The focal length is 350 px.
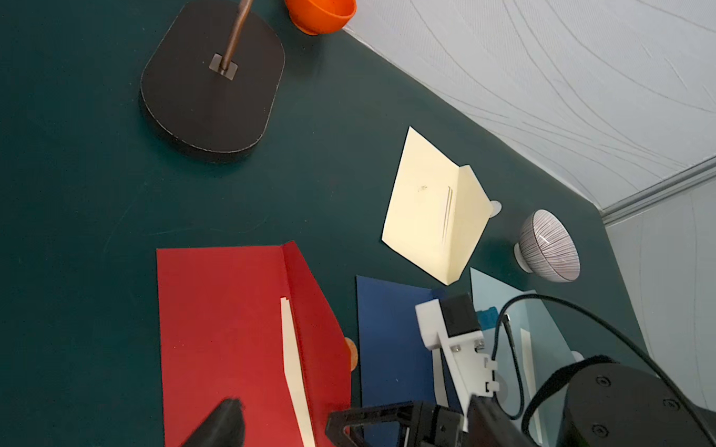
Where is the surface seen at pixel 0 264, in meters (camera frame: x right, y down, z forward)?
(-0.234, 0.025, 0.231)

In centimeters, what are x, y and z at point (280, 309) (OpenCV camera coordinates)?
(-7.1, 7.3, 32.2)

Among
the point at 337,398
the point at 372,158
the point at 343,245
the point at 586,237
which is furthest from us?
the point at 586,237

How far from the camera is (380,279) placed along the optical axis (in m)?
0.40

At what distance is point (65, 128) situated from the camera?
28.6 centimetres

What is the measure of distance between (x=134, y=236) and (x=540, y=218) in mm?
547

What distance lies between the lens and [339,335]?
305mm

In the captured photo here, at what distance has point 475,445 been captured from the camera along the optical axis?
0.312 ft

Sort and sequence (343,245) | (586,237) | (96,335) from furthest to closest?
(586,237), (343,245), (96,335)

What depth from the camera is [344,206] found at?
16.38 inches

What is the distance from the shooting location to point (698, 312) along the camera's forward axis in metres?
0.68

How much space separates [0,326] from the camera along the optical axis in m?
0.22

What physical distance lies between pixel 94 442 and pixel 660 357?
0.92 metres

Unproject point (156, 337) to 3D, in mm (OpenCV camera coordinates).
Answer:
(-149, 79, 262)

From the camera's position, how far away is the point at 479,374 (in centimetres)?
25.8

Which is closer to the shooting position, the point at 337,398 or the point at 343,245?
the point at 337,398

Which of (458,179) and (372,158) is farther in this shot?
(458,179)

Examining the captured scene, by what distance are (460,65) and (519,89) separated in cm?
12.2

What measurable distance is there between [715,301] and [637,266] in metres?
0.15

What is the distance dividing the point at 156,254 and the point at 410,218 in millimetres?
298

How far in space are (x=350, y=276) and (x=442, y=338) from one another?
141mm

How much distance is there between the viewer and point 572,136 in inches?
28.24
